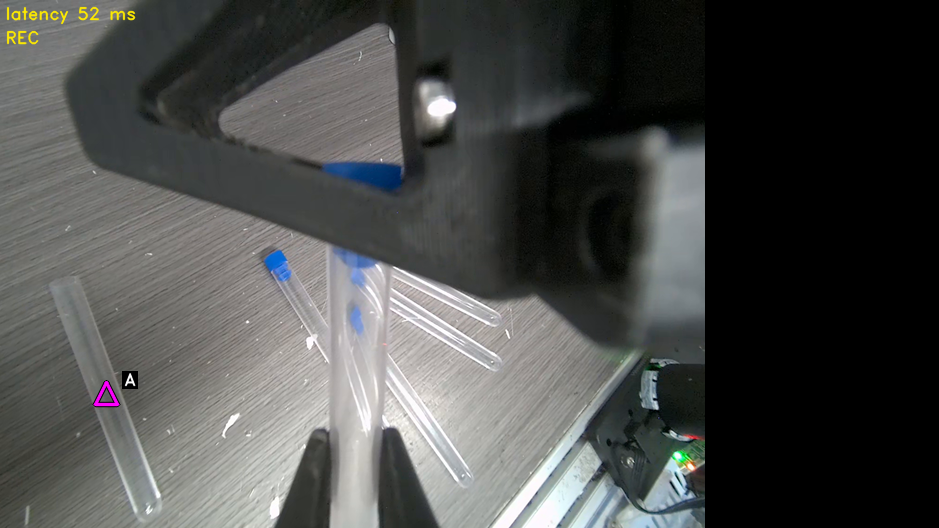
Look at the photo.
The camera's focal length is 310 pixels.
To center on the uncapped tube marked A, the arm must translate left.
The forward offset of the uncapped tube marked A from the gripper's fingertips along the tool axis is 8.2 cm.
